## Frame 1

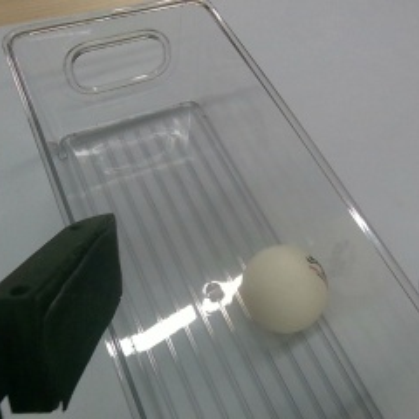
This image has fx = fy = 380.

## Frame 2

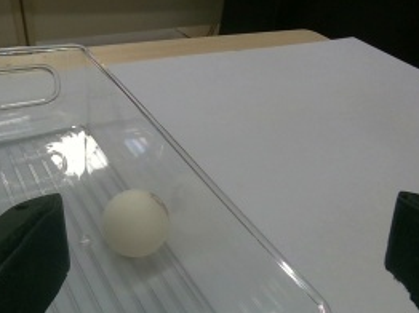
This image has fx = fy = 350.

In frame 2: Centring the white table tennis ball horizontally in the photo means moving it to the right.
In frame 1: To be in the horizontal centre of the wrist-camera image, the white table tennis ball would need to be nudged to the left.
